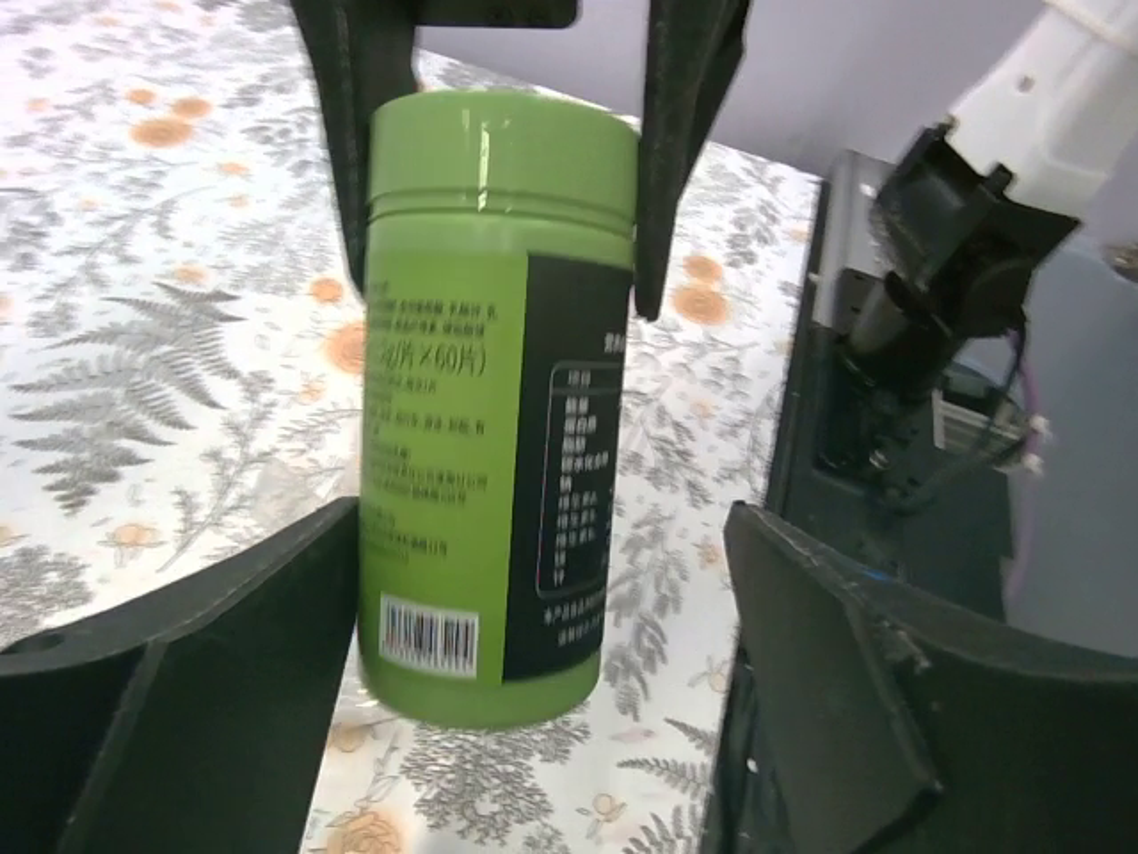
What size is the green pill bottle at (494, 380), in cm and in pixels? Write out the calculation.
Actual size ≈ 10.3 cm
Edges: (479, 726), (507, 91)
Size in pixels = √((507 - 479)² + (726 - 91)²) = 636 px
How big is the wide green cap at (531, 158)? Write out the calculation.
Actual size ≈ 4.5 cm
Edges: (371, 149), (636, 164)
Size in pixels = √((636 - 371)² + (164 - 149)²) = 265 px
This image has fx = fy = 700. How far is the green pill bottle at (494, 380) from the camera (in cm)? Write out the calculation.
Depth = focal length · actual size / size in pixels = 700 · 10.3 / 636 = 11.3 cm
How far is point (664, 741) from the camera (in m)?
0.284
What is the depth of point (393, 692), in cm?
12.2
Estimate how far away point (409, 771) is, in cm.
26.2
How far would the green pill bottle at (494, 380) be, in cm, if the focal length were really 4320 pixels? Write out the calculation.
Depth = focal length · actual size / size in pixels = 4320 · 10.3 / 636 = 70.0 cm
